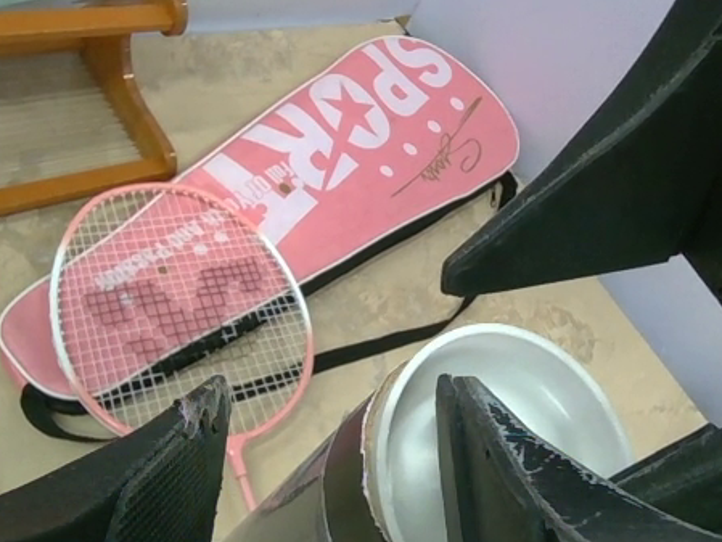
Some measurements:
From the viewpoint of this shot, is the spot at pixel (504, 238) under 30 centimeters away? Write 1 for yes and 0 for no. 1
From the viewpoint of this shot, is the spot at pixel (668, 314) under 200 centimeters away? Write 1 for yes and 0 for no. 1
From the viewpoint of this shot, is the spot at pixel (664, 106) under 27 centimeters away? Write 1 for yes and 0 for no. 1
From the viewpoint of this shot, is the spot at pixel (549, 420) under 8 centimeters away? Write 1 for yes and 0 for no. 0
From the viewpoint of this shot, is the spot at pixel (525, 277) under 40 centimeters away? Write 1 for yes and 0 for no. 1
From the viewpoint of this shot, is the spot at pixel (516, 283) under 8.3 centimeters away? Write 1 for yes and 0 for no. 0
